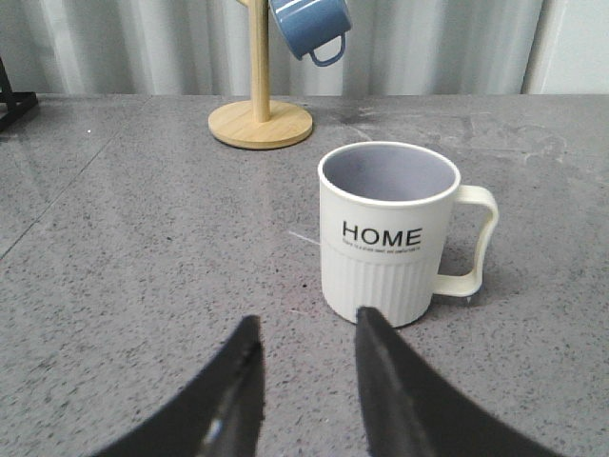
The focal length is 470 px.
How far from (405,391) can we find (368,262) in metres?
0.20

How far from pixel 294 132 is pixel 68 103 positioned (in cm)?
33.8

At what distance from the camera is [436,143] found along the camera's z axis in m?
0.55

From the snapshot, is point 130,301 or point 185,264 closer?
point 130,301

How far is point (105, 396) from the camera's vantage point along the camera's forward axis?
0.26 metres

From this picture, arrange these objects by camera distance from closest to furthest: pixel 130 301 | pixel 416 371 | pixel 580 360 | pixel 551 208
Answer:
pixel 416 371 → pixel 580 360 → pixel 130 301 → pixel 551 208

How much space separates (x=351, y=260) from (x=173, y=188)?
0.24 meters

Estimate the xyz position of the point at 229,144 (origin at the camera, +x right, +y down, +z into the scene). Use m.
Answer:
(-0.082, -0.084, 0.537)

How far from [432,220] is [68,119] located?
0.52 metres

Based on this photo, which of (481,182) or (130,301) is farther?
(481,182)

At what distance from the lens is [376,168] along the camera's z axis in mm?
320

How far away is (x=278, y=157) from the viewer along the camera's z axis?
51.4 centimetres

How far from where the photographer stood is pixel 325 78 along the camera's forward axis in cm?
72.3

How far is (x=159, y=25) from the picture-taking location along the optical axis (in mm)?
663

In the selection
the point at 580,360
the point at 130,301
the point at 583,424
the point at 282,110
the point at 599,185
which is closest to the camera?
the point at 583,424

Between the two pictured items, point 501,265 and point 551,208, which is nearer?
point 501,265

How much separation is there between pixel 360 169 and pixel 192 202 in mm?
183

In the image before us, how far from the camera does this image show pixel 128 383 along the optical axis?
269 millimetres

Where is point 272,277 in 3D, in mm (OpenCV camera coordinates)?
(-21, 44, 346)

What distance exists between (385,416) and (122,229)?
14.03 inches

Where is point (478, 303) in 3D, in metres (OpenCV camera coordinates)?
(0.122, 0.059, 0.324)

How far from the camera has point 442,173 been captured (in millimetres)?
291

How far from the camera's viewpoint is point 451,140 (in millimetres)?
551
